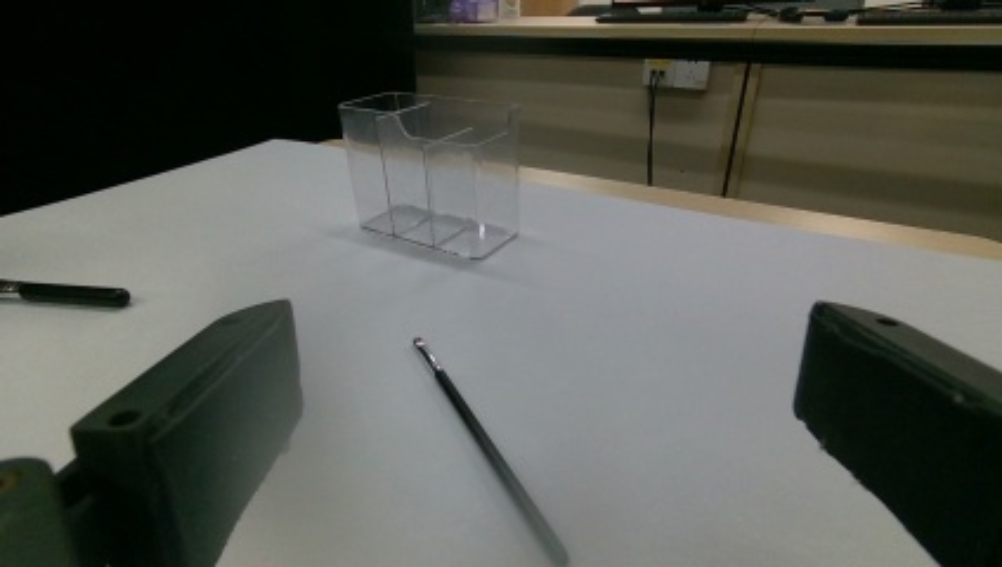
Measured in 3D, the distance from the organizer at (433,145) to the dark handle at (36,291) is 0.277 m.
Side to side, the width of the organizer at (433,145) is about 0.134 m.
